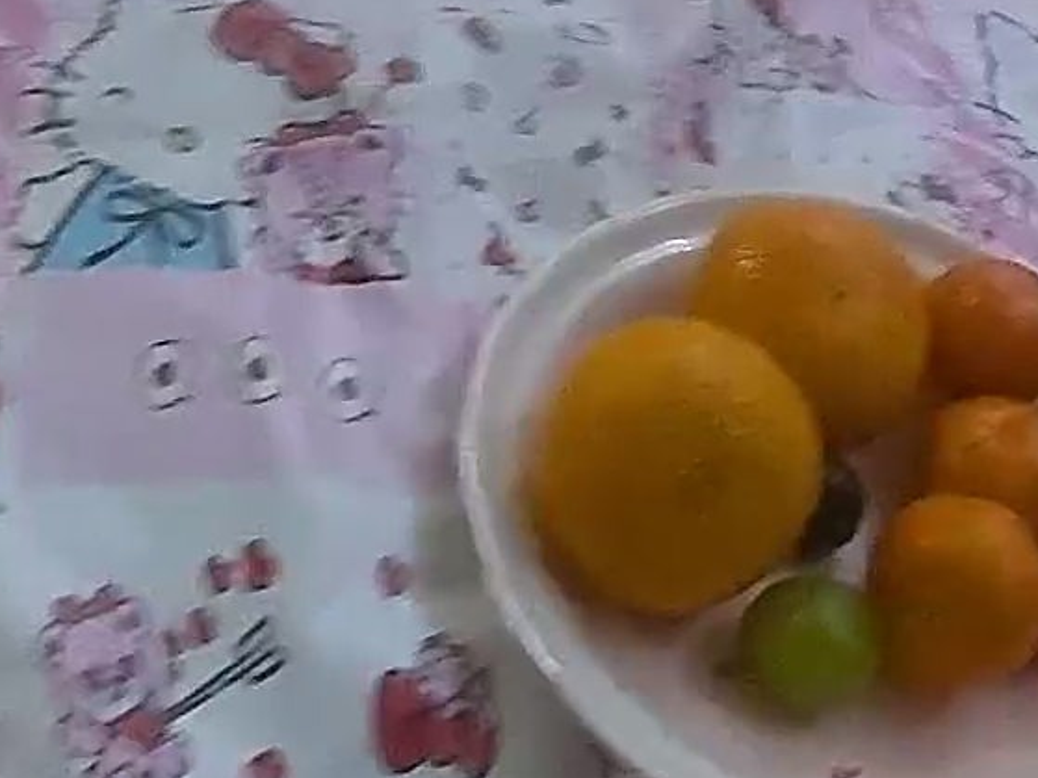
1. Hey, quick question: would the small green fruit at (806,645) be too wide for the gripper if the fingers open to 0.7 in?
Yes
2. Does the small green fruit at (806,645) need to be pushed right or left to be horizontally centred in the photo?
left
3. Is the pink Hello Kitty cloth at (199,483) sitting left or right of the small green fruit at (806,645) in the photo?
left
4. I need the image direction: is the pink Hello Kitty cloth at (199,483) up or down from the small green fruit at (806,645) in this shot?
up
